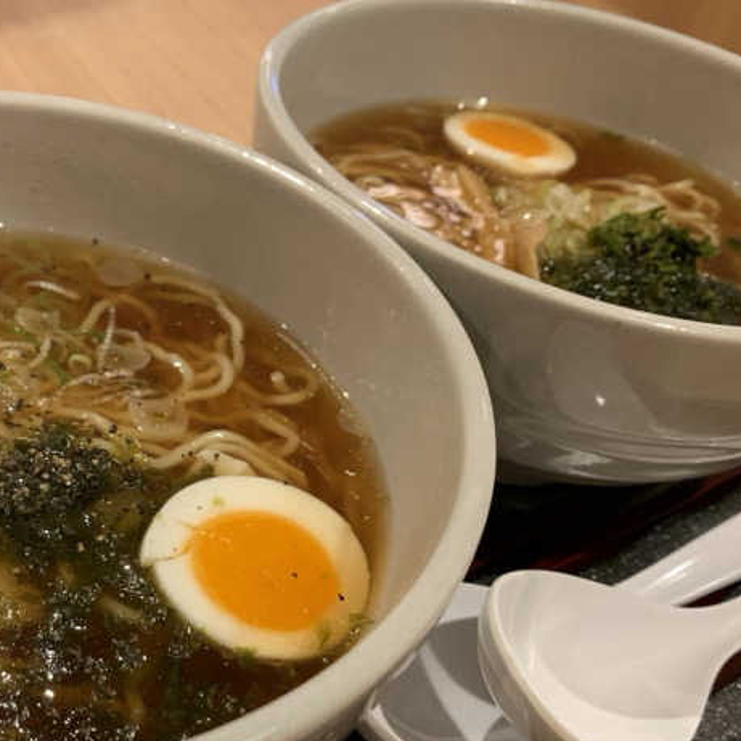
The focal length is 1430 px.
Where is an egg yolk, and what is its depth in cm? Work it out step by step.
Position in the image: (264, 569)
Endpoints: (192, 536), (333, 601)
Apparent span = sqrt((333 - 192)**2 + (601 - 536)**2) = 155 px
Real span ~ 3.2 cm
Distance = focal length * real span / apparent span = 1430 * 3.2 / 155 = 29.5 cm
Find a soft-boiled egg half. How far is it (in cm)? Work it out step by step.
Position in the image: (257, 566)
Endpoints: (151, 523), (364, 609)
Apparent span = sqrt((364 - 151)**2 + (609 - 523)**2) = 230 px
Real span ~ 4.7 cm
Distance = focal length * real span / apparent span = 1430 * 4.7 / 230 = 29.2 cm
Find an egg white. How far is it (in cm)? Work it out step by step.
Position in the image: (259, 500)
Endpoints: (150, 524), (365, 605)
Apparent span = sqrt((365 - 150)**2 + (605 - 524)**2) = 230 px
Real span ~ 4.8 cm
Distance = focal length * real span / apparent span = 1430 * 4.8 / 230 = 29.8 cm
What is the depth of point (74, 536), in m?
0.30
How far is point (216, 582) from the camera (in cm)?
29.4
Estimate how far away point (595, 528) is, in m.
0.34
